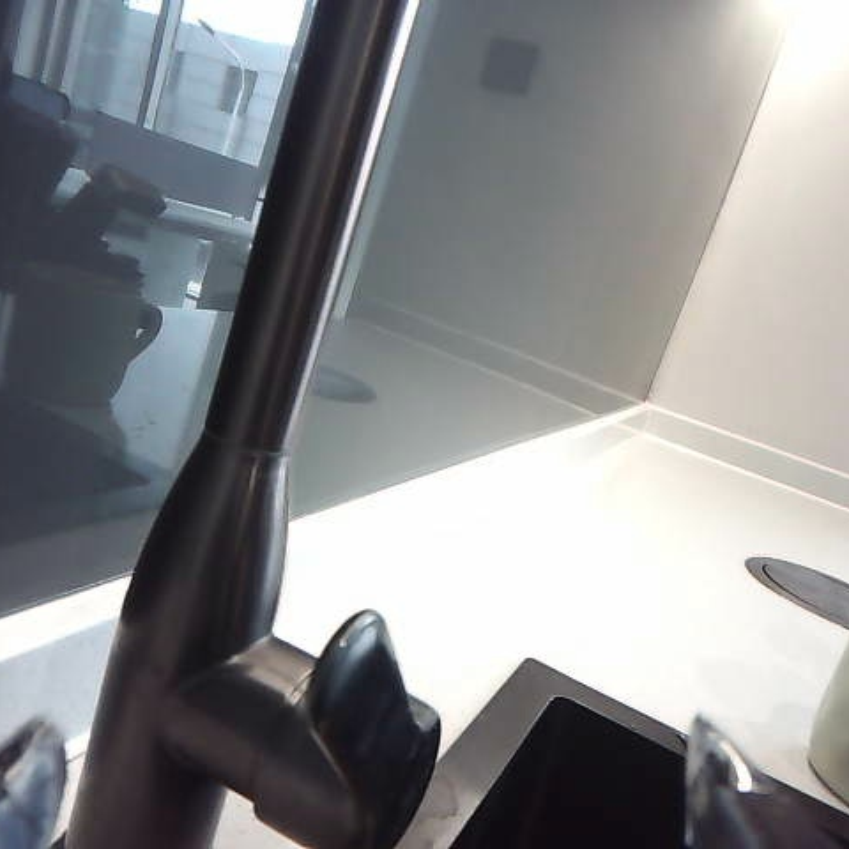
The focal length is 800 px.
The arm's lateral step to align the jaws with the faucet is 5.2 centimetres to the left.
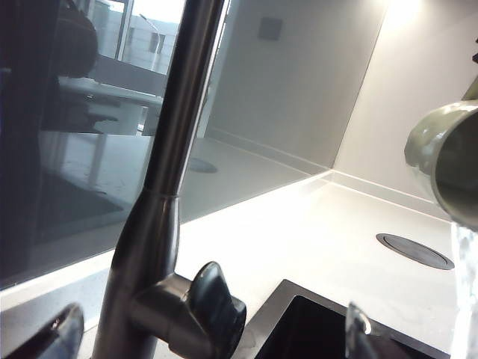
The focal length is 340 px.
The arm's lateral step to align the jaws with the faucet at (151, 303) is 4.9 centimetres to the left.
